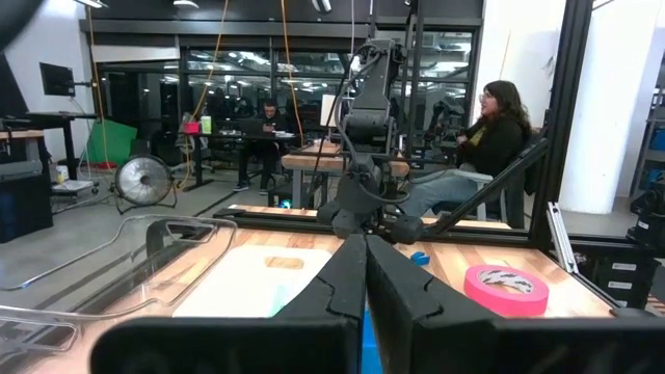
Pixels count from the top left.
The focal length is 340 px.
Which has the lower depth value, pixel (102, 32) or pixel (527, 73)? Pixel (527, 73)
Of pixel (219, 39) and pixel (29, 123), which one is farther from the camera? Pixel (219, 39)
What depth does the camera see pixel (453, 65) at? 409 cm
How far back from the lens is pixel (177, 104)? 460 cm
Pixel (219, 39) and pixel (531, 304): distance? 485 cm
Estimate the camera's range to pixel (531, 304). 48 cm
How much distance lies between pixel (177, 104) and pixel (527, 73), point to point? 437 cm
